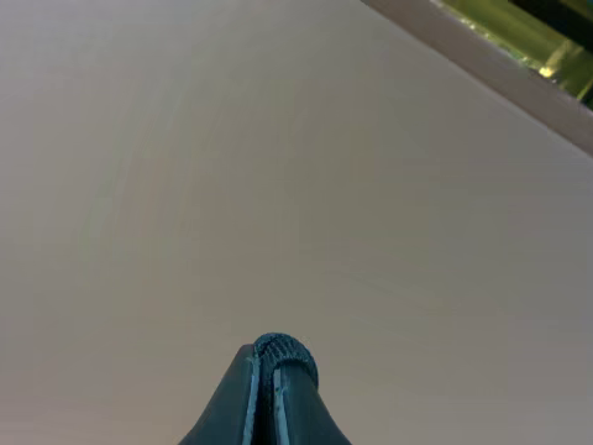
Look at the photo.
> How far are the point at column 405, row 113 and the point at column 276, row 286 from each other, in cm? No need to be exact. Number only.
18
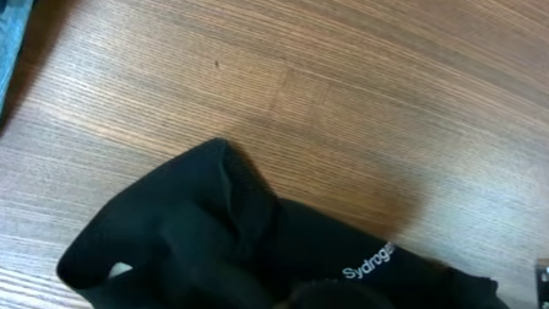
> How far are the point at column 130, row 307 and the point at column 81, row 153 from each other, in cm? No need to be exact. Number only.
12
